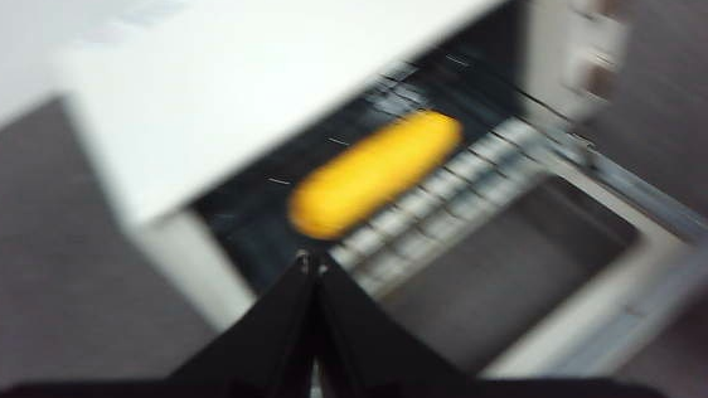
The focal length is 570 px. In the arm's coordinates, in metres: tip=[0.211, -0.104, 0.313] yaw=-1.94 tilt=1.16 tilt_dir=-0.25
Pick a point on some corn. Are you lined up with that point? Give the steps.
Corn: pixel (374, 174)
Spot straight below the gripper: below the picture
Offset right in the picture: about -0.010 m
Offset up in the picture: about 0.200 m
Picture right, in the arm's axes = (cos(yaw), sin(yaw)) = (cos(-1.94), sin(-1.94)) = (-0.361, -0.933)
Picture up, in the arm's axes = (-sin(yaw), cos(yaw)) = (0.933, -0.361)
Move = offset right * picture right + offset up * picture up = -0.010 * (-0.361, -0.933) + 0.200 * (0.933, -0.361) = (0.190, -0.063) m
Goal = tip + move = (0.211, -0.104) + (0.190, -0.063) = (0.401, -0.167) m
Distance to move = sqrt(0.190^2 + (-0.063)^2) = 0.200 m
Lined up (within 0.02 m)? 0.200 >= 0.02, so no
